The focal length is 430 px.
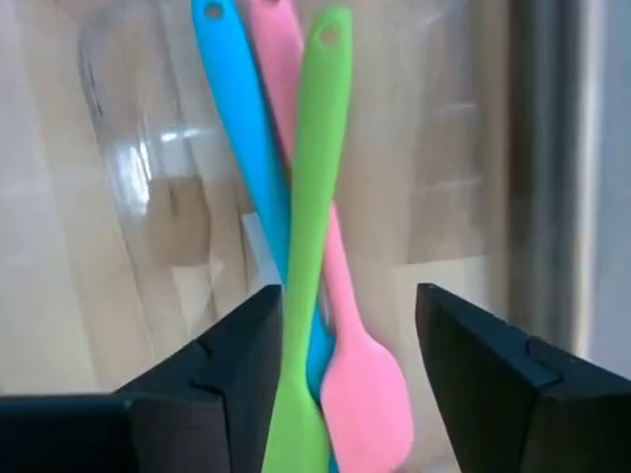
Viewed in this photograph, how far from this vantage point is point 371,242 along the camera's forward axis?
0.595 feet

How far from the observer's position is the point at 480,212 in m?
0.19

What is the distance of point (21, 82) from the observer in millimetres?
154

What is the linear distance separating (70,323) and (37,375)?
27 millimetres

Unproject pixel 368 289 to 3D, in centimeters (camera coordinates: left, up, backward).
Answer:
(-2.3, -2.3, -18.4)

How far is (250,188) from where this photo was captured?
0.540 feet

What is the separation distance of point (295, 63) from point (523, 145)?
101 mm

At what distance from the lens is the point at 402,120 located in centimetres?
17.3

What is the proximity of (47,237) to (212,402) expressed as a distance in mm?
145

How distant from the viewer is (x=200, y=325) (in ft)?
0.59

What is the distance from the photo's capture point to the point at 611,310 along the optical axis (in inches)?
7.73

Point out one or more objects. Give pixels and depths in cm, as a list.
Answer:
- green spatula (308, 250): 16.3 cm

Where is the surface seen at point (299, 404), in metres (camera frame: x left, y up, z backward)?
(0.007, -0.069, -0.176)

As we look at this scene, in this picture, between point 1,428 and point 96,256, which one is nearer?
point 1,428

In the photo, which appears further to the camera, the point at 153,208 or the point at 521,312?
the point at 521,312

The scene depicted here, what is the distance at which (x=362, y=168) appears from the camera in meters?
0.17

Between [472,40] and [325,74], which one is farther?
[472,40]

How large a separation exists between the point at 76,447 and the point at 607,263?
8.61 inches
